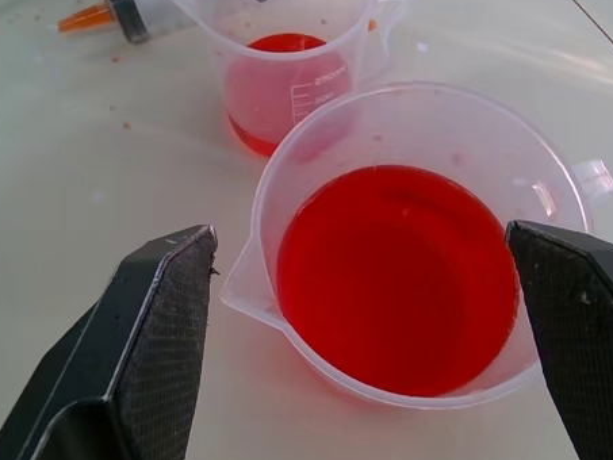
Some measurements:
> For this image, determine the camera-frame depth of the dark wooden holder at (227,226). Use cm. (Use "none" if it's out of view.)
none
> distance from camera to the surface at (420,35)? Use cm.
30.1
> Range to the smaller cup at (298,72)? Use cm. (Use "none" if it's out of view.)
21.1
